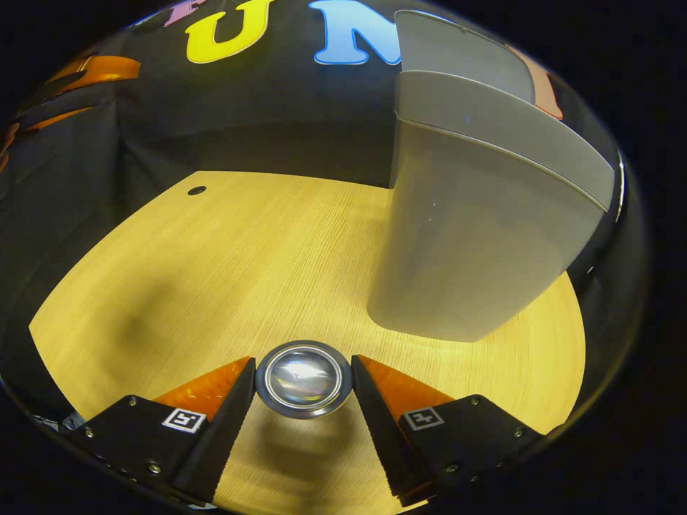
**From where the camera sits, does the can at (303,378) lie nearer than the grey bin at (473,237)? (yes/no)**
Yes

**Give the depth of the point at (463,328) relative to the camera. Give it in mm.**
Approximately 241 millimeters

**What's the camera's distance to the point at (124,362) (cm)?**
Approximately 17.5 centimeters

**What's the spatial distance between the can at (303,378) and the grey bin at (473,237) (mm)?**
Approximately 154 millimeters

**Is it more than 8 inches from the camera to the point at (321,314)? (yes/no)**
Yes

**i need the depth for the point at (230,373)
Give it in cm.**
Approximately 10.4 centimeters

